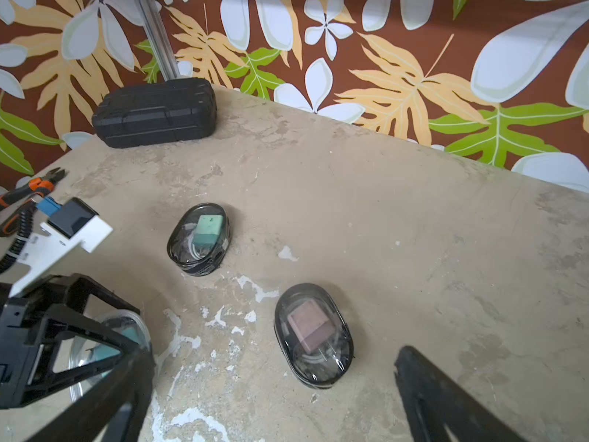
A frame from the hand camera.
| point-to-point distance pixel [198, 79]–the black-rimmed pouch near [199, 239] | 38 centimetres. |
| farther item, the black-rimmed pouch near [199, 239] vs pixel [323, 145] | Pixel [323, 145]. |
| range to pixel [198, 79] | 54 centimetres. |
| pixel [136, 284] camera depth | 35 centimetres. |
